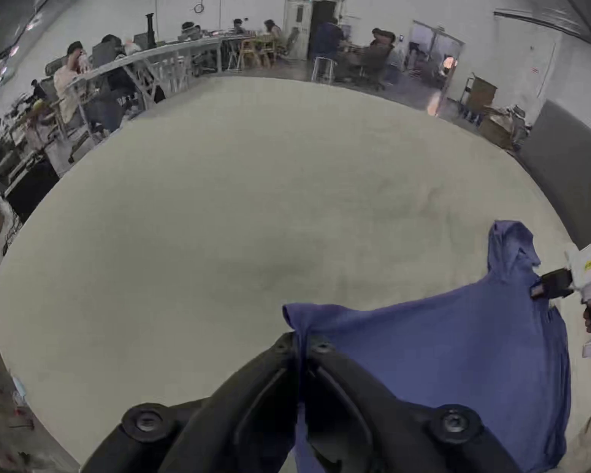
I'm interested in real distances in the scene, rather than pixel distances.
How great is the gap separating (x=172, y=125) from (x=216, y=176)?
0.36 metres

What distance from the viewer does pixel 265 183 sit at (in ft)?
1.23

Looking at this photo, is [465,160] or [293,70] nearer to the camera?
[465,160]

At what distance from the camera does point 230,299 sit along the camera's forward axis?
0.786ft

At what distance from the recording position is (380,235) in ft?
1.05

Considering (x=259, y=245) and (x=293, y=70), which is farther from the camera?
(x=293, y=70)

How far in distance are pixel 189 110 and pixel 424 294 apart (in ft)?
2.77

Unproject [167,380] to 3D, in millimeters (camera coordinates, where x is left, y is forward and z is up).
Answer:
(138, 171, -154)

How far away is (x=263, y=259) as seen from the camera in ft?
0.91

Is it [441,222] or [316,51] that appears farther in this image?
[316,51]

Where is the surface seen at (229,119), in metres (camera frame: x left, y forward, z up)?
(0.195, 0.559, 0.344)

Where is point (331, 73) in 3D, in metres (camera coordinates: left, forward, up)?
(-0.606, 3.049, 2.828)

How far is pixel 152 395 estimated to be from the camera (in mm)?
157

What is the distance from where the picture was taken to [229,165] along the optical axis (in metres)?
0.40

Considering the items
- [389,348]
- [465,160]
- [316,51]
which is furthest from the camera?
[316,51]

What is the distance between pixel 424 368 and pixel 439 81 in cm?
800.6

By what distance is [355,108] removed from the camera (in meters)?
0.72

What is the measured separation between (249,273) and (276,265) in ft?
0.12

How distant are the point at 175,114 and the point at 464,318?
903mm

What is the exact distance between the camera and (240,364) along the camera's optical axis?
196mm

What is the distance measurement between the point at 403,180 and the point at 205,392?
1.651ft

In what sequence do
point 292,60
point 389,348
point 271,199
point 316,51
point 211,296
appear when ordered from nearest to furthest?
point 389,348, point 211,296, point 271,199, point 316,51, point 292,60

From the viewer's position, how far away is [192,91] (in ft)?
2.60
